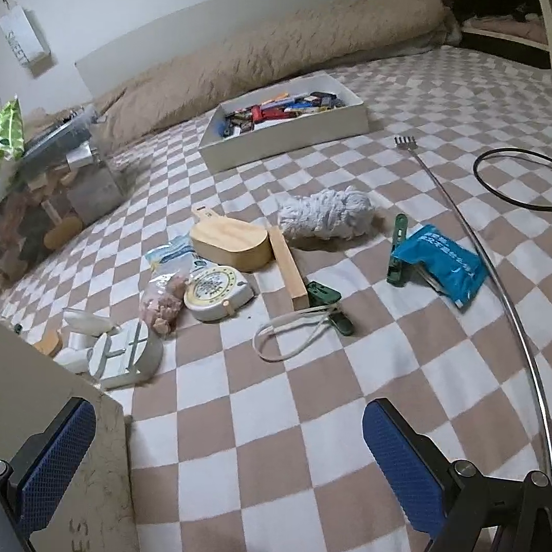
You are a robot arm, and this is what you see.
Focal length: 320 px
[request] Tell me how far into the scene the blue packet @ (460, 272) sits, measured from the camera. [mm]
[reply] 172 millimeters
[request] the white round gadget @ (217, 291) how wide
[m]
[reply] 0.051 meters
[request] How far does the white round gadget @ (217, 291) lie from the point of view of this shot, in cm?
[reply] 25.7 centimeters
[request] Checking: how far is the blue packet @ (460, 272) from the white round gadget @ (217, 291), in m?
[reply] 0.185 meters
